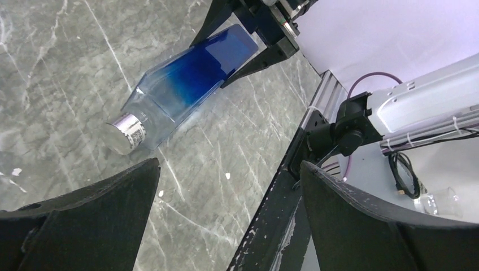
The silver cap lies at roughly 231 millimeters from the camera.
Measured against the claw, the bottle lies left.
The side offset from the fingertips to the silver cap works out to 104 millimeters to the left.
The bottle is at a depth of 264 millimeters.
